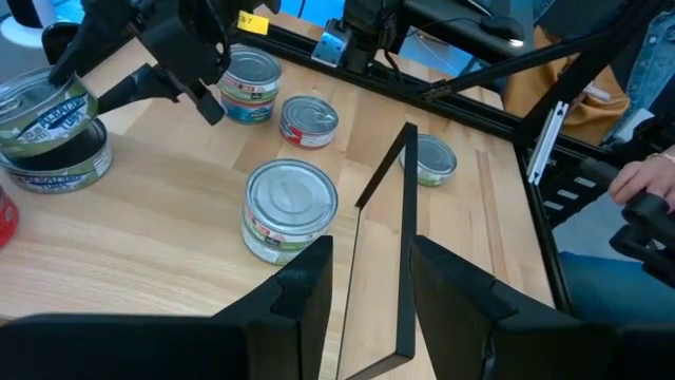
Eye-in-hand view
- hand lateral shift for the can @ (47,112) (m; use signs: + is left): +0.25
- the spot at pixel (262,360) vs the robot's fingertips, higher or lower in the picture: lower
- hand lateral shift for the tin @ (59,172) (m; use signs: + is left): +0.26
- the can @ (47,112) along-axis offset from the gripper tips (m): 0.19
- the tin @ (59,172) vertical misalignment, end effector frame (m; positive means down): +0.03
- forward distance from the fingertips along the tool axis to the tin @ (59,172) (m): 0.19
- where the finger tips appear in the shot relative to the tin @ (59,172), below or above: below
